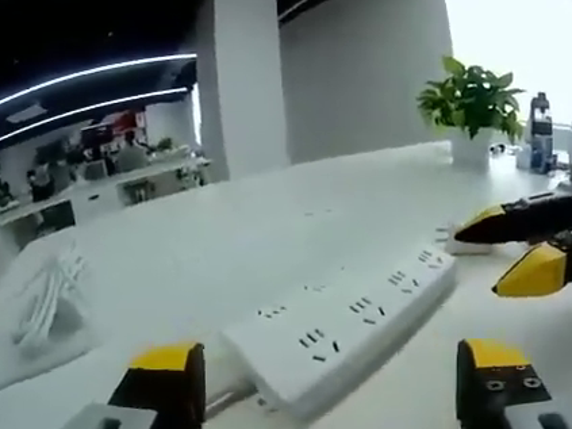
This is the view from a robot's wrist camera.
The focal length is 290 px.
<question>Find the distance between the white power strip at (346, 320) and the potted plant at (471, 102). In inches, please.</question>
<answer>32.1in</answer>
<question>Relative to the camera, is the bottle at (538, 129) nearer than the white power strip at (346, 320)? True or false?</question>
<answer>false</answer>
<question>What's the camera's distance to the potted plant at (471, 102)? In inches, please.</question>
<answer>26.5in</answer>
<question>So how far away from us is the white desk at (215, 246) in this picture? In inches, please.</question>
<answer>16.8in</answer>
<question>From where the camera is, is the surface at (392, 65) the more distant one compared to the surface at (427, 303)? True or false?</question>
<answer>true</answer>
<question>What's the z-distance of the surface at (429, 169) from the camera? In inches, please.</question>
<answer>30.2in</answer>
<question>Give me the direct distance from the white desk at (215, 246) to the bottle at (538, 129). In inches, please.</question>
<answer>34.3in</answer>
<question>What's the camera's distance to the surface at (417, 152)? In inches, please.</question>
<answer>45.3in</answer>
